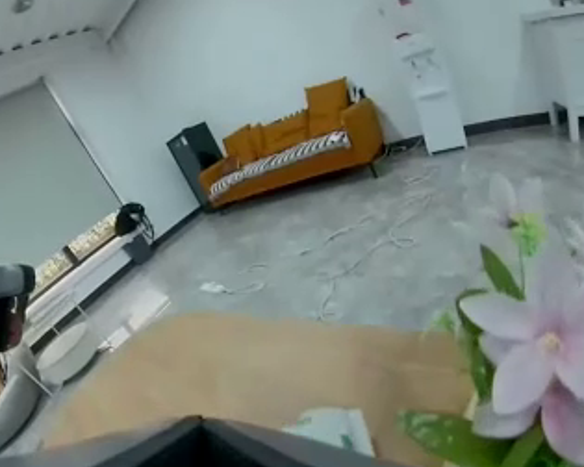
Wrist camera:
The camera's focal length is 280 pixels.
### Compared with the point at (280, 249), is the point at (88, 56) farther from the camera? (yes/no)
yes

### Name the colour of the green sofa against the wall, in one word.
Orange

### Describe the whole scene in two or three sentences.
The camera looks at an angle across a tan surface into a room with white walls and a shiny grey floor. An orange sofa with a striped cover stands by the wall near a white water dispenser, and white cables trail over the floor. Pale pink flowers with green leaves fill the lower right, and a window with a lowered blind is on the left.

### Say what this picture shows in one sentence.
A tilted view of a room with an orange sofa, a white water dispenser, cables on a grey floor, and pink flowers close to the camera.

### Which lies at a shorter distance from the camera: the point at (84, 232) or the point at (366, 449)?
the point at (366, 449)

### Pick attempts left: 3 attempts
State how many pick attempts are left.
3 attempts

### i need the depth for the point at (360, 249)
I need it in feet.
5 ft

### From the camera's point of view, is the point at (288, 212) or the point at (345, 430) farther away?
the point at (288, 212)

